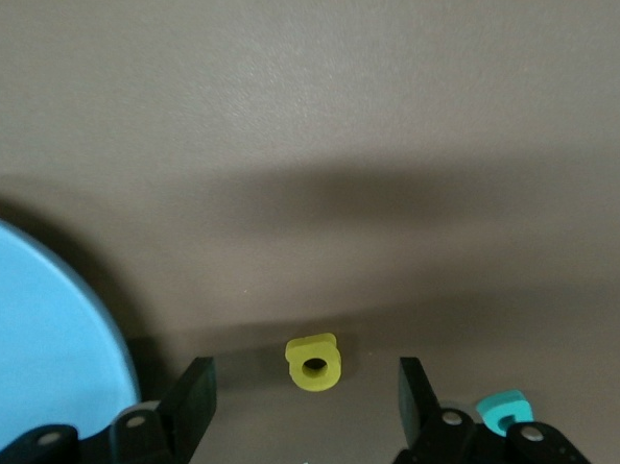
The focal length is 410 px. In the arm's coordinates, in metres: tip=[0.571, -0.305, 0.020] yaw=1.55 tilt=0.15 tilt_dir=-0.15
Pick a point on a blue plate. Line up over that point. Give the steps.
Blue plate: pixel (63, 364)
Where the gripper would land: (310, 344)
Offset right in the picture ≈ -0.117 m
Offset up in the picture ≈ -0.008 m
Picture right, in the arm's axes = (cos(yaw), sin(yaw)) = (cos(1.55), sin(1.55)) = (0.021, 1.000)
Picture up, in the arm's axes = (-sin(yaw), cos(yaw)) = (-1.000, 0.021)
Move = offset right · picture right + offset up · picture up = -0.117 · (0.021, 1.000) + (-0.008) · (-1.000, 0.021) = (0.006, -0.117) m
Goal = tip + move = (0.571, -0.305) + (0.006, -0.117) = (0.577, -0.422) m
Length of the move = √(0.006² + (-0.117)²) = 0.117 m
Already lined up (within 0.02 m)? 0.117 ≥ 0.02, so no
